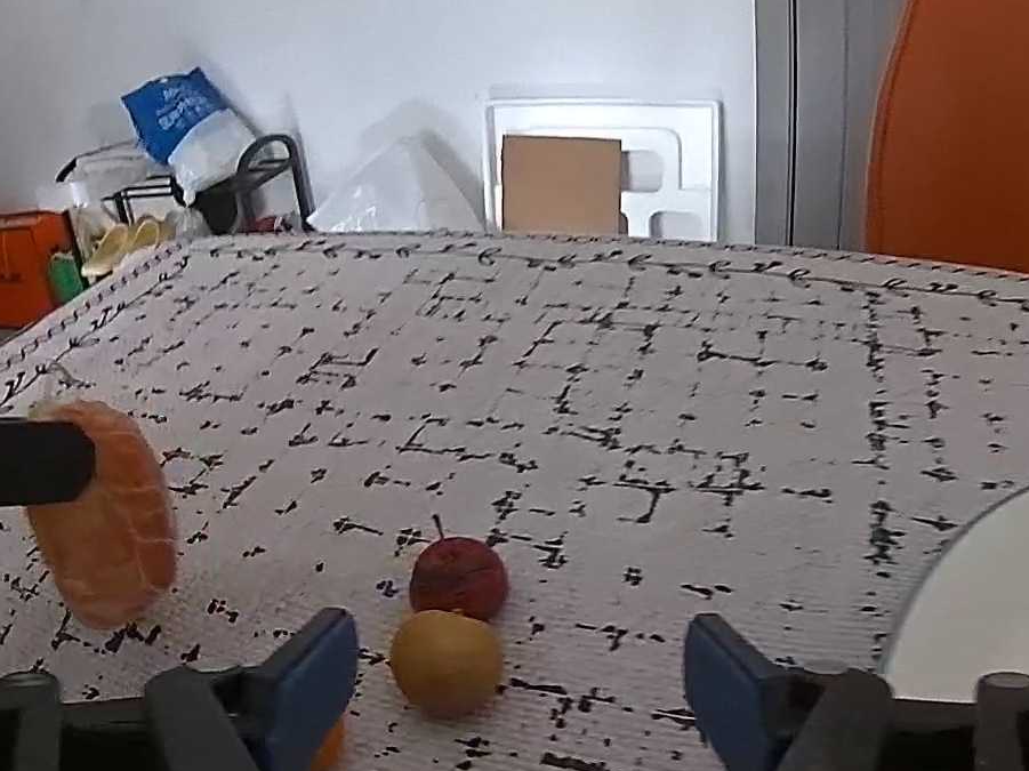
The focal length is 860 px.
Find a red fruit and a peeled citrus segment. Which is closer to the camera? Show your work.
Red fruit: pixel (458, 576), depth ~ 21.1 cm
Peeled citrus segment: pixel (107, 515), depth ~ 18.6 cm
Comparison: 18.6 < 21.1
Closer to the camera: peeled citrus segment
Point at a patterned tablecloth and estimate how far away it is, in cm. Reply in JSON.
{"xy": [723, 400], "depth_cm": 29.5}
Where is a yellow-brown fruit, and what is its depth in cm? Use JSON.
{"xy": [448, 660], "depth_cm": 18.5}
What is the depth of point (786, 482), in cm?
25.0
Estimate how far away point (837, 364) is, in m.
0.302
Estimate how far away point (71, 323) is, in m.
0.422
